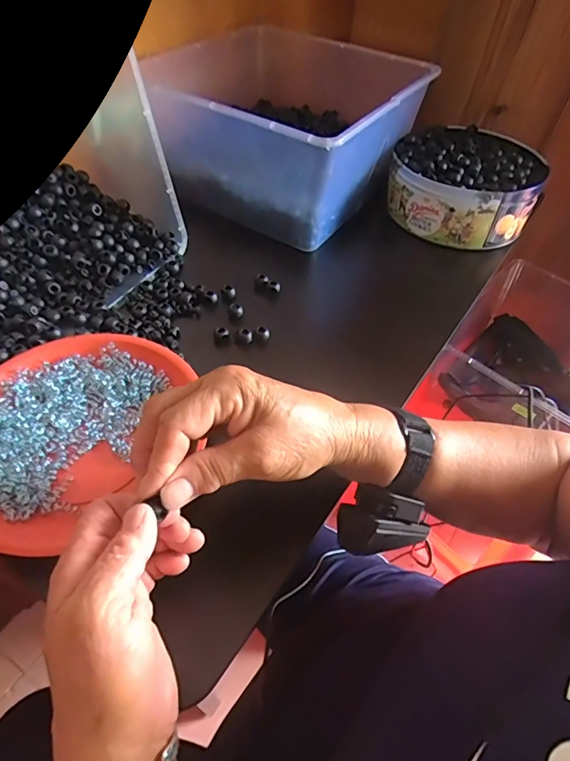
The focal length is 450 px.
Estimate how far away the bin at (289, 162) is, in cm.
61.1
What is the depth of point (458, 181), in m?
0.556
